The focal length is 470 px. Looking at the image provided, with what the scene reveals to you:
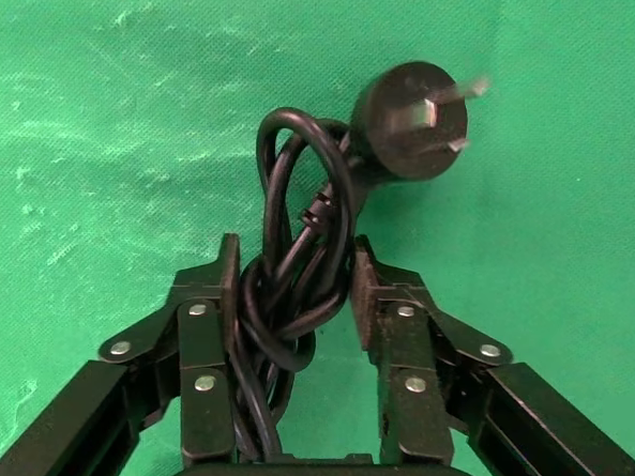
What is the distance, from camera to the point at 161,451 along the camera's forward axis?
0.206 metres

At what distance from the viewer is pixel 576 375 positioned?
0.690 feet

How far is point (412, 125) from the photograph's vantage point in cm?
15.7

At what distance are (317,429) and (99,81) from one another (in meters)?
0.174

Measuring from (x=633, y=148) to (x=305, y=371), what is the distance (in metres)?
0.156

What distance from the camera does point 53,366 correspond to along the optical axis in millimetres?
198

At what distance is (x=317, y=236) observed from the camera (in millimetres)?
160

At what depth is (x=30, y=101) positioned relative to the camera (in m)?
0.173

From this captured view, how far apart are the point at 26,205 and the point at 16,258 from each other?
0.94 inches

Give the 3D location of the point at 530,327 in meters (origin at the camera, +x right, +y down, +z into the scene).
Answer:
(0.089, 0.038, 0.204)

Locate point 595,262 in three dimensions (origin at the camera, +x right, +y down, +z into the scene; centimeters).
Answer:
(11.1, 1.0, 19.9)

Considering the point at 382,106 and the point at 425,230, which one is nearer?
the point at 382,106

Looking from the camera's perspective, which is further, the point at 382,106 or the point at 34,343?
the point at 34,343

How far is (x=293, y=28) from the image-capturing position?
0.569 feet

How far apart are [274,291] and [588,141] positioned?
13.3cm

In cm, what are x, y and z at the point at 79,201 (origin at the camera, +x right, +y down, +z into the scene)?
(-9.8, -1.5, 18.2)

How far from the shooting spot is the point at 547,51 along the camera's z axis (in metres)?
0.181

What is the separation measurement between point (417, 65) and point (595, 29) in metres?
0.075

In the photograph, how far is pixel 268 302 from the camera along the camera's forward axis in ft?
0.521

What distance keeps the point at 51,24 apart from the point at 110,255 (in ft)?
0.302
